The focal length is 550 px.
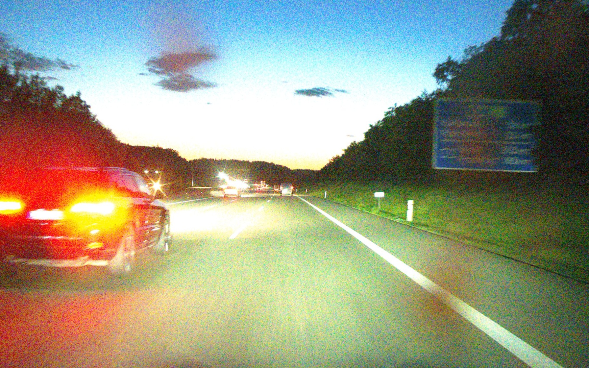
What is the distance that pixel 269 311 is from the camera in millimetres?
6709

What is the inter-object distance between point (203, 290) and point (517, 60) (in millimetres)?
23552

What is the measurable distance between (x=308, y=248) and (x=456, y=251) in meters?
3.67

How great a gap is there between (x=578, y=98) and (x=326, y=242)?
12.7 metres

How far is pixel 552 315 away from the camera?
265 inches

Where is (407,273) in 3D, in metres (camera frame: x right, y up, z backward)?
(2.05, -1.55, -9.91)

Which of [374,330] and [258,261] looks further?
[258,261]

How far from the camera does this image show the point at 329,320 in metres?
6.24

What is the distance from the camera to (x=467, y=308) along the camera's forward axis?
7.03 m

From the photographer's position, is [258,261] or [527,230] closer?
[258,261]

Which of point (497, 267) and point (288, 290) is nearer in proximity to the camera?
point (288, 290)

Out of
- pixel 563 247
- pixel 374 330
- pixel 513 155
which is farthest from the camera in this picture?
pixel 513 155

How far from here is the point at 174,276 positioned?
9.10 m

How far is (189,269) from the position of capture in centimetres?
990

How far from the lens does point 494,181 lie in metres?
29.6

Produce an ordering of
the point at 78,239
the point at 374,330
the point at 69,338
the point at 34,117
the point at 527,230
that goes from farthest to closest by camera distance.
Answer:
the point at 34,117 > the point at 527,230 > the point at 78,239 > the point at 374,330 > the point at 69,338

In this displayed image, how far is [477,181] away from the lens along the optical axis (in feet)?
101

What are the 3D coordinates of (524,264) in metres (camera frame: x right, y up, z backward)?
(4.83, -1.60, -11.38)

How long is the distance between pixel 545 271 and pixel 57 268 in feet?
28.2

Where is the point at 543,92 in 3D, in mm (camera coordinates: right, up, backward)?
(11976, 4196, -26164)

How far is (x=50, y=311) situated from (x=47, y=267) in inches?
20.9

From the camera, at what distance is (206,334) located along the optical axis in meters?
5.62

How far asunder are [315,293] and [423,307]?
1.58 meters
